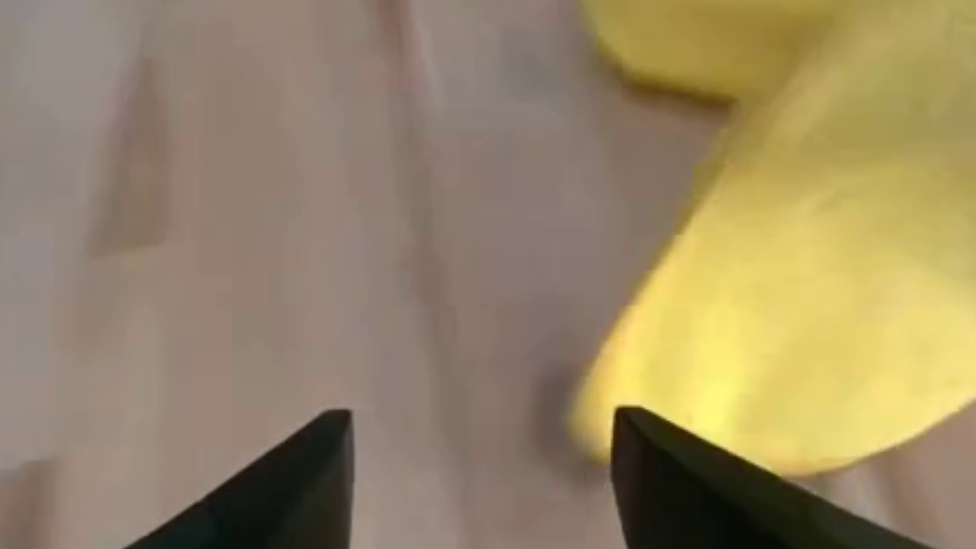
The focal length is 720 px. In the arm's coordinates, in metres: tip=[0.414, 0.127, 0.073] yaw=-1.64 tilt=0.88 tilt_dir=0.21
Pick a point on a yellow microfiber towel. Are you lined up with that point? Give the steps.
Yellow microfiber towel: pixel (888, 260)
Going straight down, the gripper lands at: (564, 531)
Offset right in the picture ≈ 0.076 m
Offset up in the picture ≈ 0.047 m
Picture right, in the arm's axes = (cos(yaw), sin(yaw)) = (cos(-1.64), sin(-1.64)) = (-0.069, -0.998)
Picture up, in the arm's axes = (-sin(yaw), cos(yaw)) = (0.998, -0.069)
Move = offset right · picture right + offset up · picture up = 0.076 · (-0.069, -0.998) + 0.047 · (0.998, -0.069) = (0.042, -0.079) m
Target = tip + move = (0.414, 0.127) + (0.042, -0.079) = (0.456, 0.048) m
Length of the move = √(0.042² + (-0.079)²) = 0.089 m
Lined up (within 0.02 m)? 0.089 ≥ 0.02, so no
